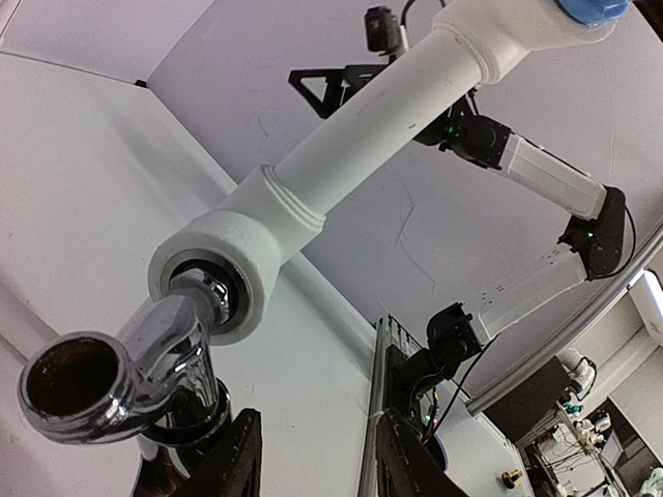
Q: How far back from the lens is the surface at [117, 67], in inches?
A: 22.0 in.
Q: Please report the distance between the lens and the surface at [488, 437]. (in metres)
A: 0.664 m.
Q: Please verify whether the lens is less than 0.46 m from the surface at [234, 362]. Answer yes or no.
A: Yes.
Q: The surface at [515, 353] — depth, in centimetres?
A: 67.7 cm.
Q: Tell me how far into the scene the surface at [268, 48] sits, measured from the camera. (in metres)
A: 0.609 m.
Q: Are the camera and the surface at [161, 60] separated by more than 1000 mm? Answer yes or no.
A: No.
